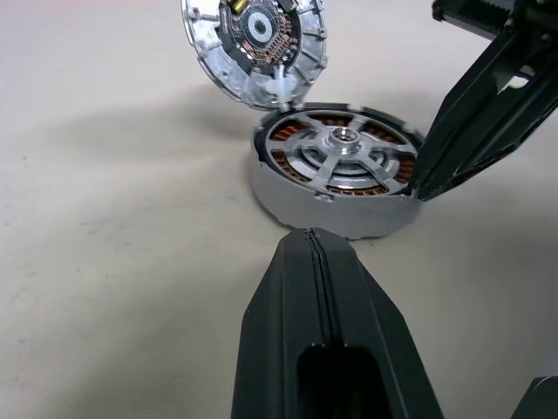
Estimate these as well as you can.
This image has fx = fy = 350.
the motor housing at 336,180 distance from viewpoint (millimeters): 158
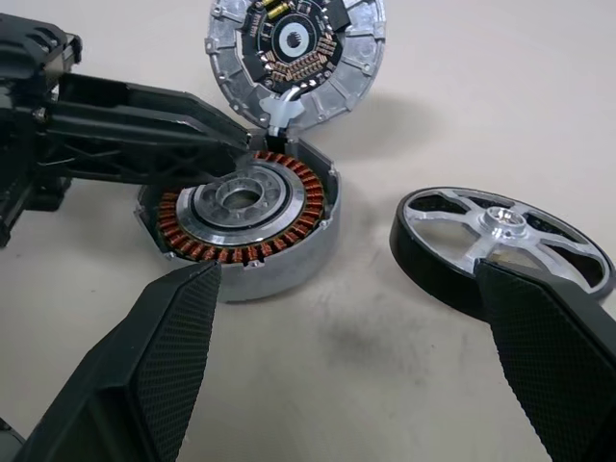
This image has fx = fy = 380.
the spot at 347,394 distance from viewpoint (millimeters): 135
